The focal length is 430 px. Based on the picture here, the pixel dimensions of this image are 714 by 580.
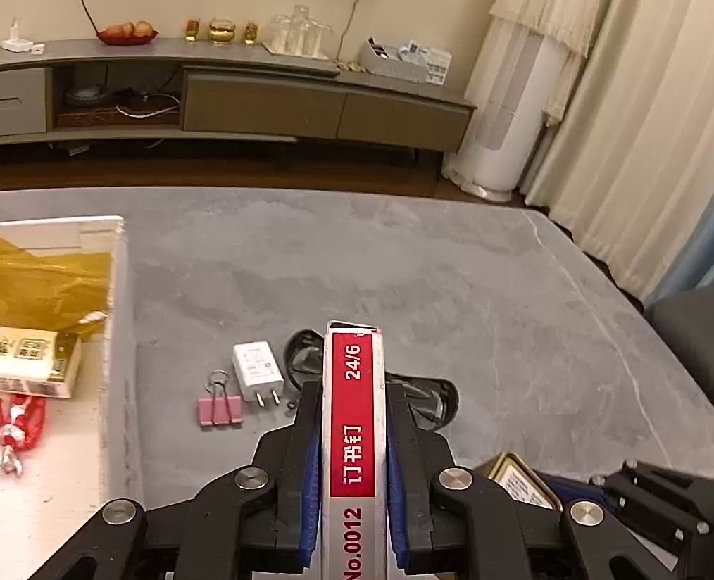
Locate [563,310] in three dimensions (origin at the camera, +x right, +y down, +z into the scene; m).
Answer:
(0.283, 0.029, 0.547)

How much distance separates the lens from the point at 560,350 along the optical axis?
47.6 centimetres

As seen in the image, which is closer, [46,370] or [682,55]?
[46,370]

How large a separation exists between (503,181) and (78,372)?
197.6 centimetres

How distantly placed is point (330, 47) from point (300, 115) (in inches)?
16.97

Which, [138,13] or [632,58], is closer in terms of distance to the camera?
[138,13]

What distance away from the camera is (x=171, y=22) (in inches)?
52.62

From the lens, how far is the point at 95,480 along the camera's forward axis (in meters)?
0.232

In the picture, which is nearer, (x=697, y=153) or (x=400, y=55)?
(x=697, y=153)

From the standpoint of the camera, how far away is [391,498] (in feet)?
0.271

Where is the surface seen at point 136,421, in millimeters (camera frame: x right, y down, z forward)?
(-149, 89, 256)

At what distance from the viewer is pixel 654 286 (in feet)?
4.849

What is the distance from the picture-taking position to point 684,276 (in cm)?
134.5

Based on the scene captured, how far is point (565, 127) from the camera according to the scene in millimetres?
1735

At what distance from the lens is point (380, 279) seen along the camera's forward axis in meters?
0.490

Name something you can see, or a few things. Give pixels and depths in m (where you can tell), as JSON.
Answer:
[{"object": "grey worktop", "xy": [422, 285], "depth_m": 0.502}, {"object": "carton", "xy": [31, 361], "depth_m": 0.242}, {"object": "white box", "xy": [118, 369]}]

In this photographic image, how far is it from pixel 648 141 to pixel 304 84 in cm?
139.6

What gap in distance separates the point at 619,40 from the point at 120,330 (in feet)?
6.882
